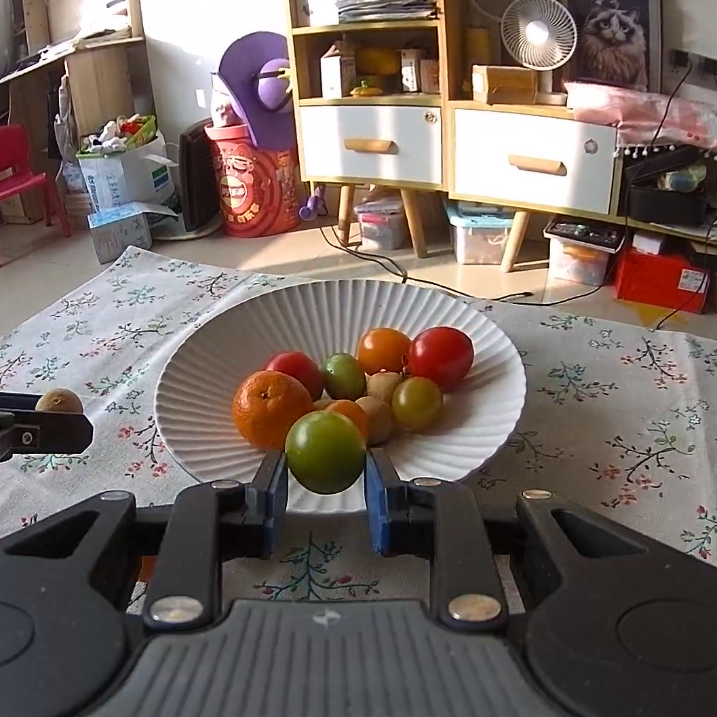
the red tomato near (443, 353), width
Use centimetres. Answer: 3.5
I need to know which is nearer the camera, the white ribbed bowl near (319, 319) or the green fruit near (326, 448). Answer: green fruit
